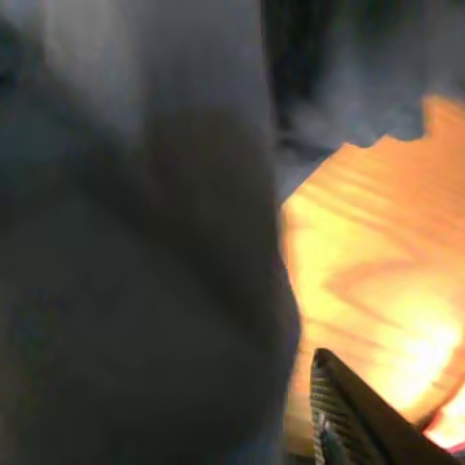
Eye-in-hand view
how far is the jeans at (72,246) off the gripper centerline, left or right?
It's 60 mm to the left.
The jeans at (72,246) — how far ahead of the fingertips along the approach axis?
Approximately 78 mm.
